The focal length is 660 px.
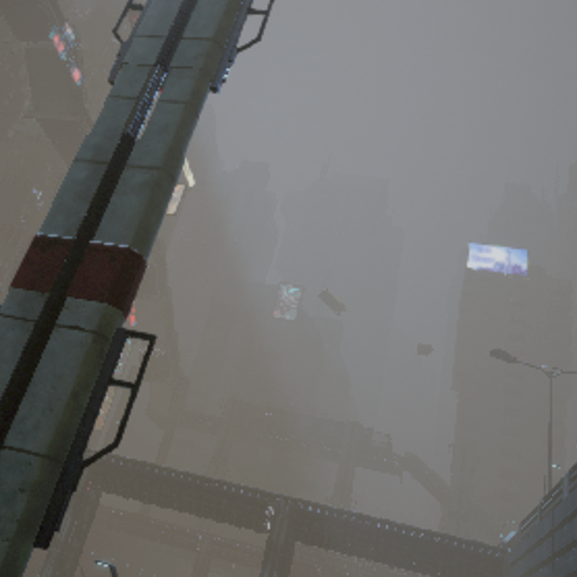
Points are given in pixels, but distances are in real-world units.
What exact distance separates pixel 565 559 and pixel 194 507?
81.4ft

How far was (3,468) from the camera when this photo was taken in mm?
10211

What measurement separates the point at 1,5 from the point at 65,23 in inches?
206

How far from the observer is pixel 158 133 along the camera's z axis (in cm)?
1292

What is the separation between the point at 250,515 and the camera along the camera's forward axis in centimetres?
4348

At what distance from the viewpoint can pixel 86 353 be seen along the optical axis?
1088 centimetres

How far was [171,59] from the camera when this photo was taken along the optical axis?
13883mm

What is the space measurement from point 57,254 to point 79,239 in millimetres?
496

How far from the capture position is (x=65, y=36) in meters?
53.1

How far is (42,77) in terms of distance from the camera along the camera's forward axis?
55.6m

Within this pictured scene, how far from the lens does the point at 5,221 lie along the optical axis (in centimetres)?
6843

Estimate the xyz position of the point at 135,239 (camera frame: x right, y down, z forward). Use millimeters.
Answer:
(-2776, -966, 11828)

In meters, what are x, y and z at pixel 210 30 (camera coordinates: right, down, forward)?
(-1.76, -5.83, 14.06)

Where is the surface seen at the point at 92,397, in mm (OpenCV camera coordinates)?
(-3180, 1647, 10864)

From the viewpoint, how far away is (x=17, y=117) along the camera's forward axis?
75.5m
